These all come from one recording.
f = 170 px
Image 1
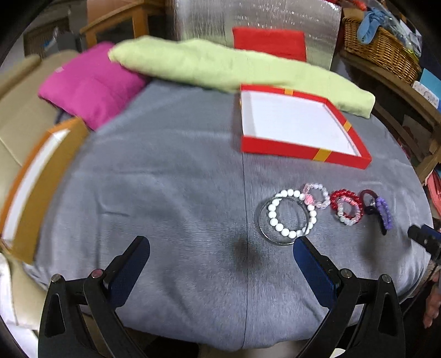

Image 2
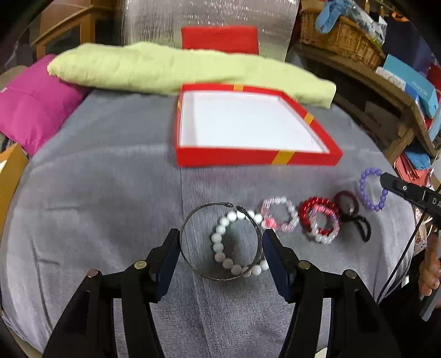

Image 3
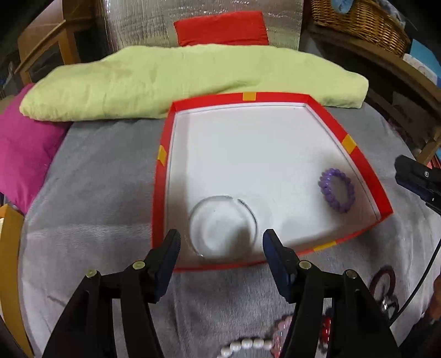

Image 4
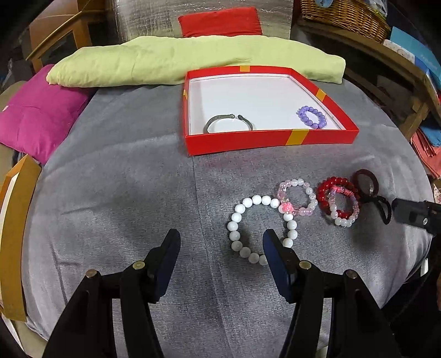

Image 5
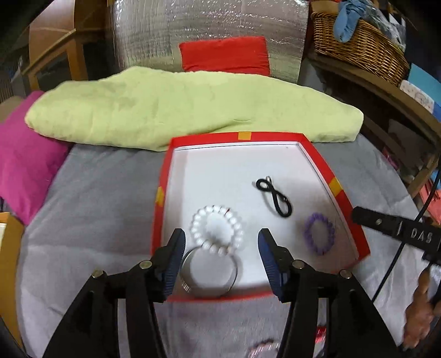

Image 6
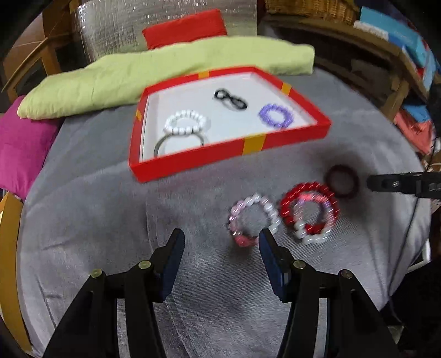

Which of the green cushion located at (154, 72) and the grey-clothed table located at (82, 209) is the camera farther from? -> green cushion
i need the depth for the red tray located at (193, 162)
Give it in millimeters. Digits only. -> 180
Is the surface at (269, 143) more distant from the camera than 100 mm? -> yes
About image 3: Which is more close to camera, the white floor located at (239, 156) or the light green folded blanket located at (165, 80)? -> white floor
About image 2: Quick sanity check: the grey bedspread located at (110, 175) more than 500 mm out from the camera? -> no
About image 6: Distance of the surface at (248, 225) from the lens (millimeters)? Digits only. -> 147
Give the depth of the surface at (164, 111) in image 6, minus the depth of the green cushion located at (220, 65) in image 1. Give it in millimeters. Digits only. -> -105
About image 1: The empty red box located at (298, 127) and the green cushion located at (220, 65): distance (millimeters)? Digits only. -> 266
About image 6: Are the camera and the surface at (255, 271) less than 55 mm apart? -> no
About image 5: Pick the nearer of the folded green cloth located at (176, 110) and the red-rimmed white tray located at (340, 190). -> red-rimmed white tray
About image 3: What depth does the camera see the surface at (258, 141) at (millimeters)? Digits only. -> 222
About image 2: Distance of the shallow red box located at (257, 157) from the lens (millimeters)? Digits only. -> 205
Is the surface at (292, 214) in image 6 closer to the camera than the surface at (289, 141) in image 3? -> yes
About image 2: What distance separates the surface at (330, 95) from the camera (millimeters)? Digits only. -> 422
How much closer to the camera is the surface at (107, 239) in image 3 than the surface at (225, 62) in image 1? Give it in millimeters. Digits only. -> 230
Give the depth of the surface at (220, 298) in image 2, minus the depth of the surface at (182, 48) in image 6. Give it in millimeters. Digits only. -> -202
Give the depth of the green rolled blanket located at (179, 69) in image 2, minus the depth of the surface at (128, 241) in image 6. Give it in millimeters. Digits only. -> 177
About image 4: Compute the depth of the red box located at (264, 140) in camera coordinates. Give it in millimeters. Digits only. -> 191
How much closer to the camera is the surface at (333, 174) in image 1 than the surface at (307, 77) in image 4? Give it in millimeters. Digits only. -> 102
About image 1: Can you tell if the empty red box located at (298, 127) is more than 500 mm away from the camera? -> no
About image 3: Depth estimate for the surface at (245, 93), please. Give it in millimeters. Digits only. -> 264
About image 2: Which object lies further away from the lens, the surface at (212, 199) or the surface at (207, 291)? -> surface at (212, 199)
